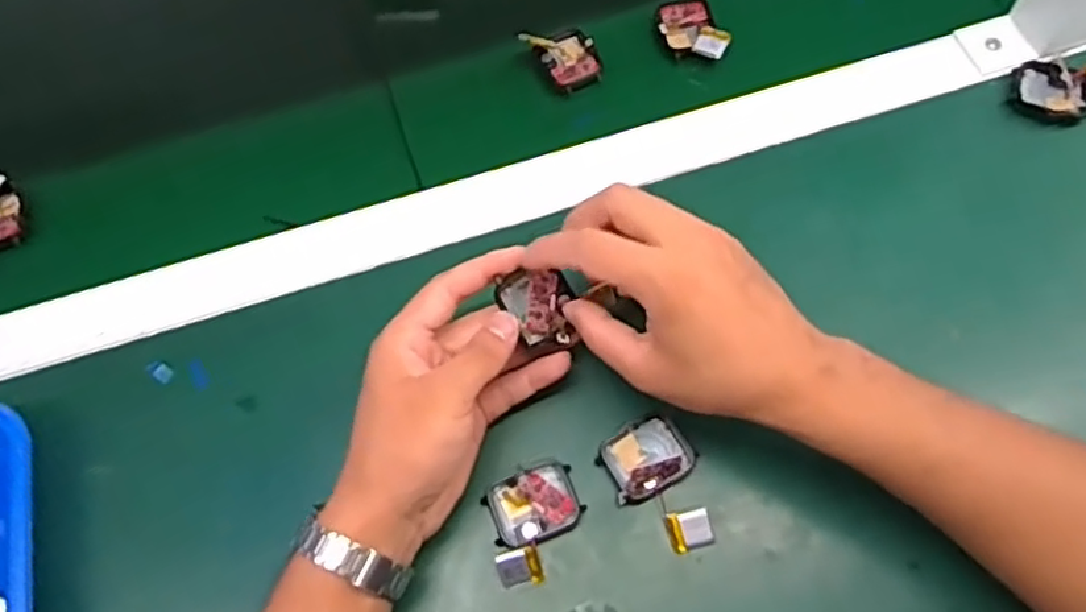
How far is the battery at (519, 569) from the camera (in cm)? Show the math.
Edges: (497, 573), (541, 562)
Physical size ~ 2.3 cm
Size in the image = sqrt((541 - 497)**2 + (573 - 562)**2) = 45 px
Focal length ~ 820 px
Depth = focal length * physical size / size in the image = 820 * 2.3 / 45 = 41.9 cm
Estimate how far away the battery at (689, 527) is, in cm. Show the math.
Edges: (668, 535), (711, 523)
Physical size ~ 2.3 cm
Size in the image = sqrt((711 - 668)**2 + (535 - 523)**2) = 45 px
Depth = focal length * physical size / size in the image = 820 * 2.3 / 45 = 41.9 cm
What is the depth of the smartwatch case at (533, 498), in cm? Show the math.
Edges: (481, 503), (570, 468)
Physical size ~ 5.0 cm
Size in the image = sqrt((570 - 481)**2 + (503 - 468)**2) = 96 px
Depth = focal length * physical size / size in the image = 820 * 5.0 / 96 = 42.7 cm
